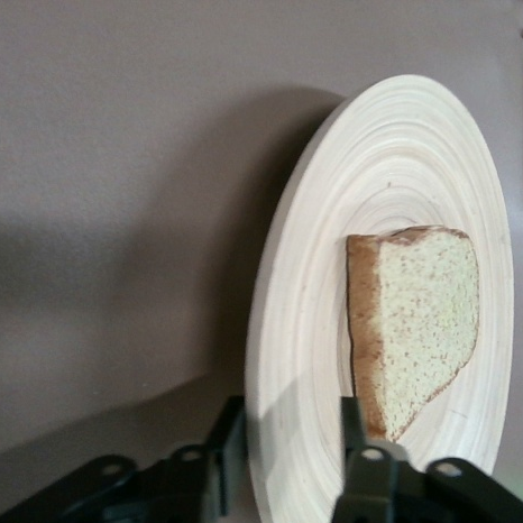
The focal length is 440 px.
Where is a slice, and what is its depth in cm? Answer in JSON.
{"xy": [413, 277], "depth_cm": 25.5}
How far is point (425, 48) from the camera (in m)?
0.34
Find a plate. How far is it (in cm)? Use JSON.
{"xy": [398, 159], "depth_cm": 25.3}
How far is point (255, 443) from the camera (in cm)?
15.4
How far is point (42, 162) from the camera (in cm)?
13.7
